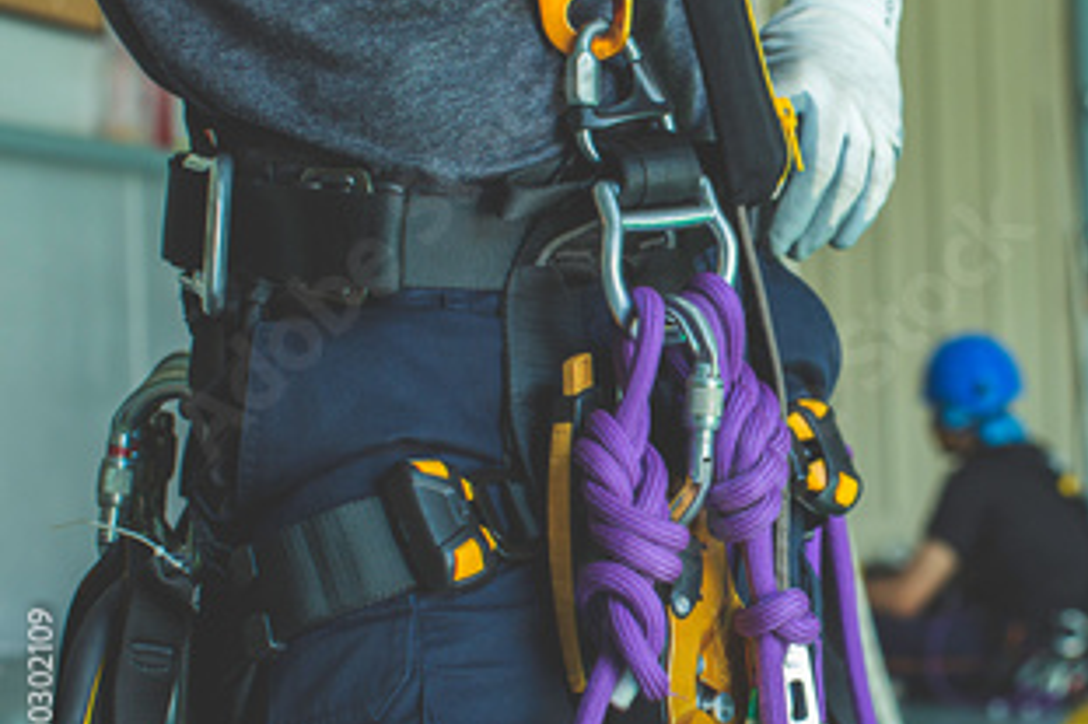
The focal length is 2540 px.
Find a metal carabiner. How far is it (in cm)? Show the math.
Pixel: (701, 403)
Edge pixels: (697, 306), (697, 515)
Size in the image = 515 − 306 = 209 px
Actual size ≈ 10.6 cm
Depth = focal length × actual size ÷ size in the image = 2540 × 10.6 ÷ 209 = 128.8 cm
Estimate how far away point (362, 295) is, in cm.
128.0
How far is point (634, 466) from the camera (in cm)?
126.4
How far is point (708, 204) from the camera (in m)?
1.32
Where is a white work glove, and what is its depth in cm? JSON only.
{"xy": [837, 96], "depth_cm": 142.3}
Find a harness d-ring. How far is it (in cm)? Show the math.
Pixel: (655, 225)
Edge pixels: (603, 257), (725, 218)
Size in the image = √((725 − 603)² + (257 − 218)²) = 128 px
Actual size ≈ 6.5 cm
Depth = focal length × actual size ÷ size in the image = 2540 × 6.5 ÷ 128 = 129.0 cm
